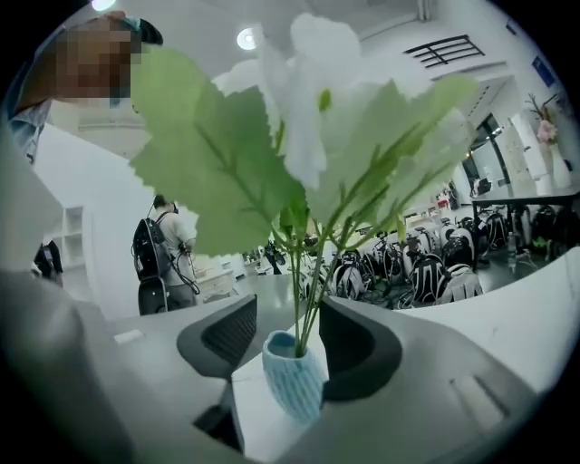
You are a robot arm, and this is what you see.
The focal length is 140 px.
Depth estimate for the spot at pixel (x=396, y=285), please.
1: 8.4 feet
2: 4.1 feet
3: 1.0 feet
4: 2.0 feet
2
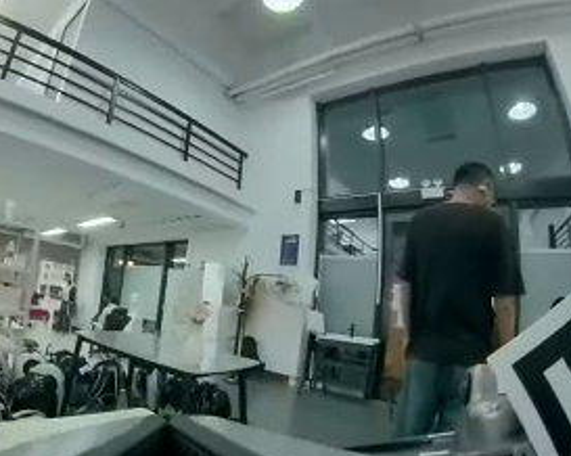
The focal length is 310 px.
Depth estimate for the spot at pixel (x=404, y=118), please.
1: 15.4 feet
2: 8.3 feet
3: 4.5 feet
4: 2.4 feet
1
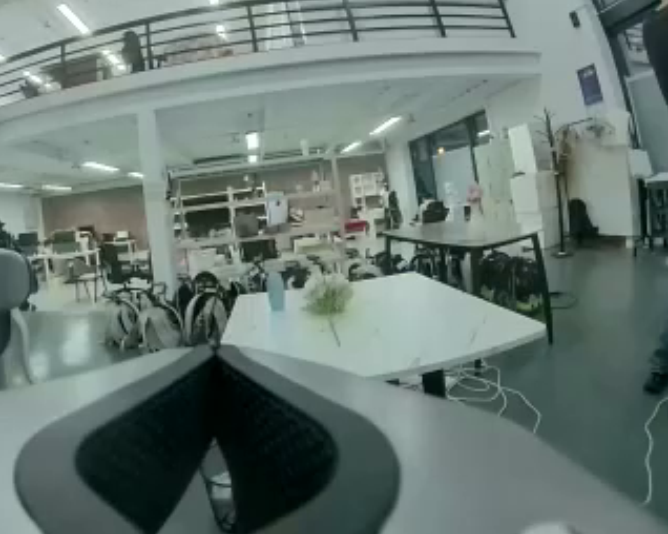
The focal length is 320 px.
Depth estimate for the spot at pixel (x=379, y=5), please.
1: 5.0 feet
2: 2.3 feet
3: 10.8 feet
3
